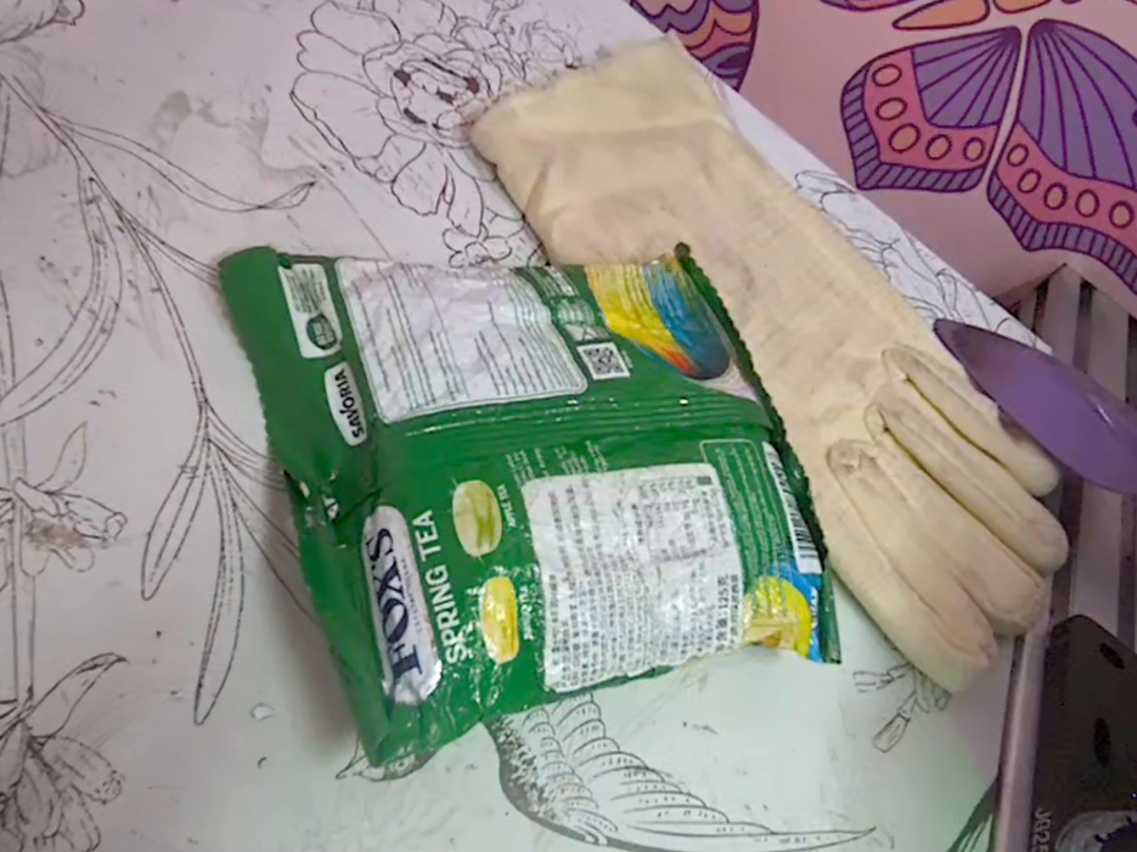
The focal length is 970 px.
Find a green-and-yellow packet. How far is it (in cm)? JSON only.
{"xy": [528, 481], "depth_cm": 23.6}
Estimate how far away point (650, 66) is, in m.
0.380
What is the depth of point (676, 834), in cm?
24.6
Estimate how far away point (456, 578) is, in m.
0.221
